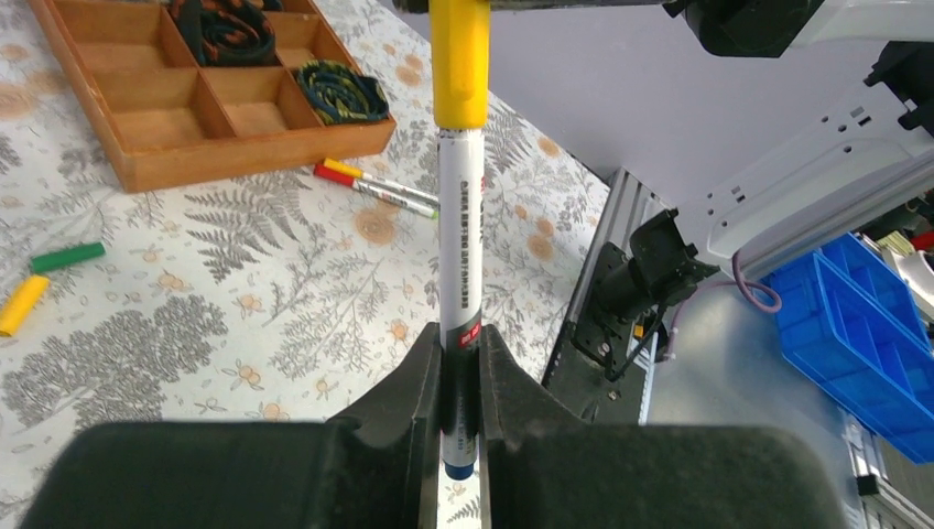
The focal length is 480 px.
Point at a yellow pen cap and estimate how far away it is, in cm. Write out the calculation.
Position in the image: (460, 65)
Opposite edges: (432, 65), (488, 65)
Span in the image = 488 - 432 = 56 px
Physical span ~ 1.0 cm
Depth = focal length * physical span / span in the image = 480 * 1.0 / 56 = 8.6 cm
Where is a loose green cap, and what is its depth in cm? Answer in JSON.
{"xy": [65, 258], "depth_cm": 33.3}
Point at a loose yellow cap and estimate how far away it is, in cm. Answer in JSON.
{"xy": [22, 305], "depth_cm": 30.7}
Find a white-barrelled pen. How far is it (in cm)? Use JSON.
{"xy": [460, 243], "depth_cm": 10.2}
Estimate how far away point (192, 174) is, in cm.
41.0
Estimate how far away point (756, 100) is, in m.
0.685
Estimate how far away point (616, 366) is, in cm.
55.1
